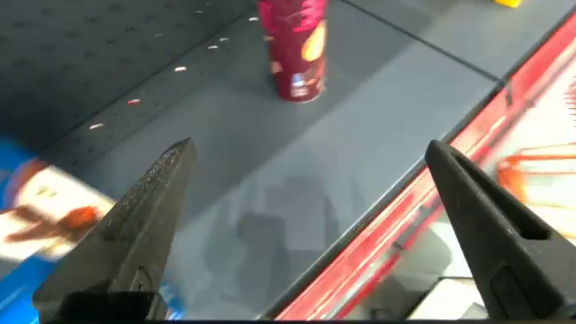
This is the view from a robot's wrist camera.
[request] What distance is there between pixel (290, 243) and pixel (465, 247) (cm)? Reply in plain English.
[reply] I'd say 19.9 centimetres.
[request] Tell me which of pixel (290, 243) and pixel (339, 112) sits nearer to the lens. Reply in plain English.
[reply] That would be pixel (290, 243).
[request] Do you think pixel (465, 247) or pixel (388, 83) is closer to the camera? Reply in plain English.
[reply] That would be pixel (465, 247).
[request] Find the distance between pixel (191, 102) and pixel (61, 132). In cm, please. Reply in plain English.
[reply] About 13.9 centimetres, straight-line.
[request] Quick one: pixel (191, 102) nearer the lens than pixel (61, 132)?
[reply] No
[request] How far off is pixel (349, 129) from whoever took this picture (cm)? Reply in plain English.
[reply] I'd say 33.8 centimetres.
[request] How far are pixel (388, 83) and pixel (339, 112) from each other (cm)? Reply in plain English.
[reply] It comes to 7.2 centimetres.
